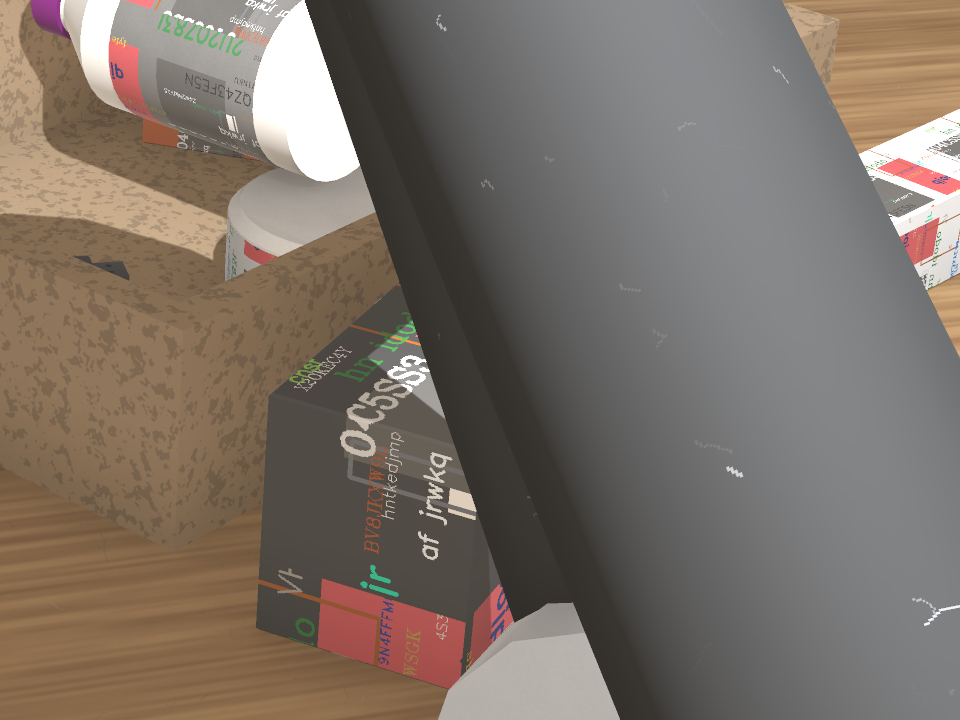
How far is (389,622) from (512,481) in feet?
0.74

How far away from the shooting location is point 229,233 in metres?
1.00

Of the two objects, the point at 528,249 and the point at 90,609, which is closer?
the point at 528,249

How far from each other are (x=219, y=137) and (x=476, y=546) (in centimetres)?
28.0

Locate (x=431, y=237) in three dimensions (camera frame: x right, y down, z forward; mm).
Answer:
(-8, -21, 485)

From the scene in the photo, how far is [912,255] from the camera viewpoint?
104.9cm

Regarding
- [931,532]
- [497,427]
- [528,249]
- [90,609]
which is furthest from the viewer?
[90,609]

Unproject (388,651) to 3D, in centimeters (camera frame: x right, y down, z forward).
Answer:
(-2.6, 8.3, 81.0)

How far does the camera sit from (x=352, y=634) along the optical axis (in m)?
0.81

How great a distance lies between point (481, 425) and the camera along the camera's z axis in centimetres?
58.7

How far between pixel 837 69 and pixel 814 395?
85.8cm

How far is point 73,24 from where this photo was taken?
104.4 centimetres

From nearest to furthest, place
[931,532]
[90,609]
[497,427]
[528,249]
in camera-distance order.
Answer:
[931,532], [528,249], [497,427], [90,609]

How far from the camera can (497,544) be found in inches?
23.84

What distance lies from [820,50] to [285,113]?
0.766ft

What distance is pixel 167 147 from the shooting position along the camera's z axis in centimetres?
112.3

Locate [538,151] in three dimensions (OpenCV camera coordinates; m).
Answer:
(0.009, -0.033, 0.457)

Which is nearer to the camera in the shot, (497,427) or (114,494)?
(497,427)

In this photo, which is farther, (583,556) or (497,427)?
(497,427)

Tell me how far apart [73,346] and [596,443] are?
44.1cm

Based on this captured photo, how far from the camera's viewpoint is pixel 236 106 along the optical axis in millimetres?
996

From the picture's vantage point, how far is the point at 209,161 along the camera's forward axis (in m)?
1.11

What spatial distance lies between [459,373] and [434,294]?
0.02 meters
